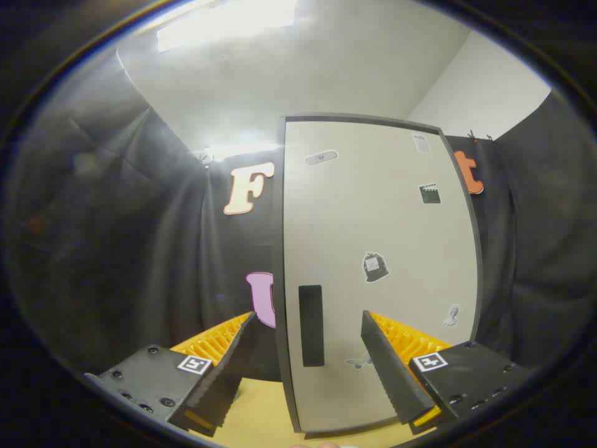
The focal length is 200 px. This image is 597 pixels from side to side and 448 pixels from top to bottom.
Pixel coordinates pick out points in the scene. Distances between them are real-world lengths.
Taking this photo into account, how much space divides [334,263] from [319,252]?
0.084ft

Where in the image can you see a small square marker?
[194,364]

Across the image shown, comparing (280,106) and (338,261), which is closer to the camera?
(338,261)

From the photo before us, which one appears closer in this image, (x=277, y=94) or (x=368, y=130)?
(x=368, y=130)

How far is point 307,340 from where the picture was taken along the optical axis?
220mm

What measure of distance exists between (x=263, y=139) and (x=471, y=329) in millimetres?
2539

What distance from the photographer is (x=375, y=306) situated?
0.230 metres

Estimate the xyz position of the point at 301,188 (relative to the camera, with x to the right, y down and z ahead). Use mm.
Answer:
(3, -55, 276)

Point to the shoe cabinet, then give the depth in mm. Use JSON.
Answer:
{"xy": [377, 249], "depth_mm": 251}

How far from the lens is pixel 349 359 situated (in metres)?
0.209

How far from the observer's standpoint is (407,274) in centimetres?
24.0

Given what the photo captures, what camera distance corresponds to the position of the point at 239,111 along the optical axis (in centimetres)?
164.5

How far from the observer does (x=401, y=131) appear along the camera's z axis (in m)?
0.311

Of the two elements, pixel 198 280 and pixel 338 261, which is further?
pixel 198 280

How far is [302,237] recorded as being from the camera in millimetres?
258

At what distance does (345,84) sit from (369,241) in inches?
75.22

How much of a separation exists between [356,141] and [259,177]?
728mm

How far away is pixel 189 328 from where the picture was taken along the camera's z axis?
67.7 centimetres

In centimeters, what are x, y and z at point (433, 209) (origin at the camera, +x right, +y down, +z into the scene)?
(20.8, -2.8, 26.6)
